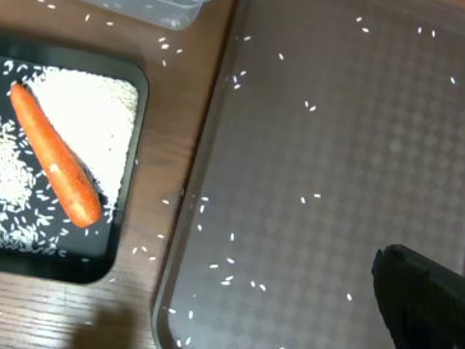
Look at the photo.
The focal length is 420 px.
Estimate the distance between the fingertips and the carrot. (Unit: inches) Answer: Approx. 11 in
